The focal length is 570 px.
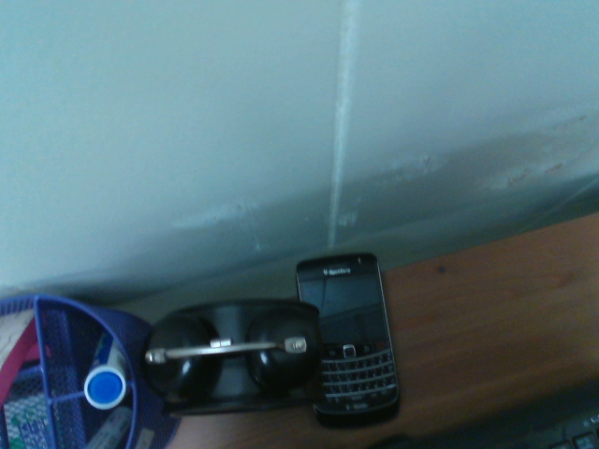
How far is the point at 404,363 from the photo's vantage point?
1.156 feet
